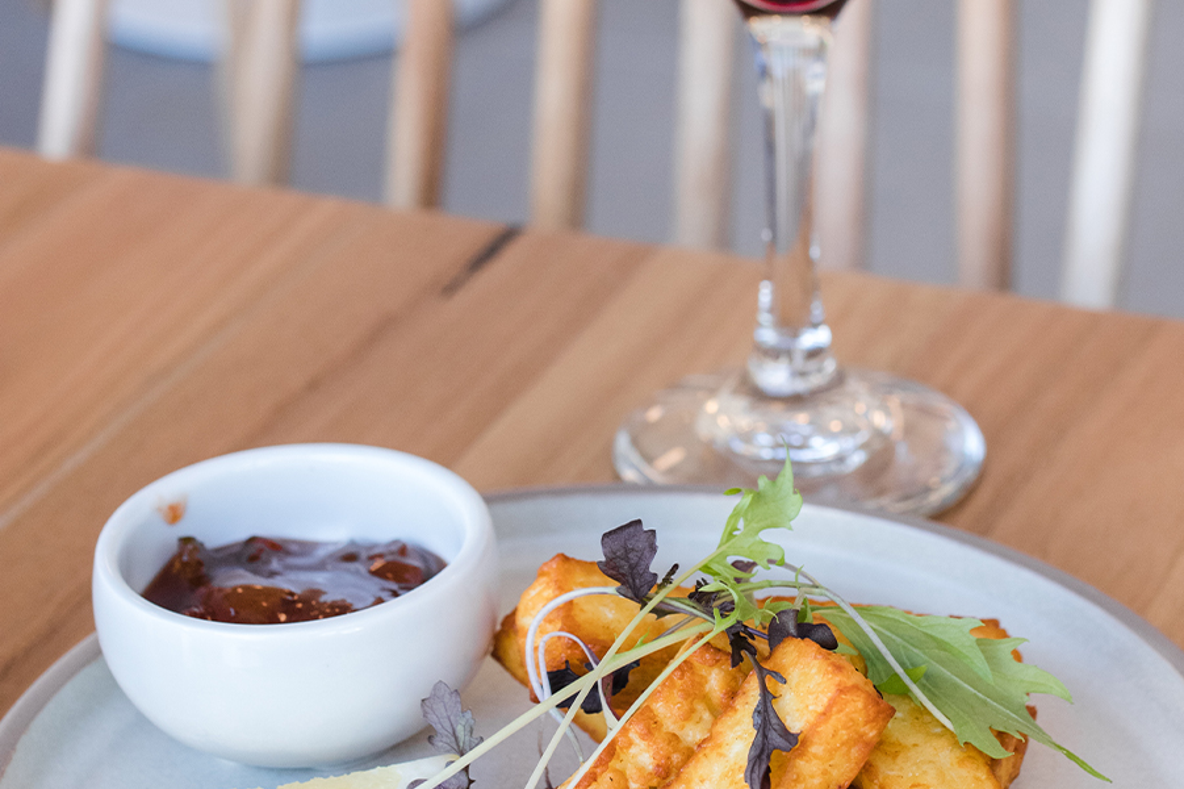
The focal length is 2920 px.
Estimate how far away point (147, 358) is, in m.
0.641
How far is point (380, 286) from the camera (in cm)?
67.3
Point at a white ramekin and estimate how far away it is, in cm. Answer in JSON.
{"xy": [297, 660], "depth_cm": 46.3}
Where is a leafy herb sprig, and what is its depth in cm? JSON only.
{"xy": [749, 633], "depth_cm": 45.2}
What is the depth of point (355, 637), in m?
0.464
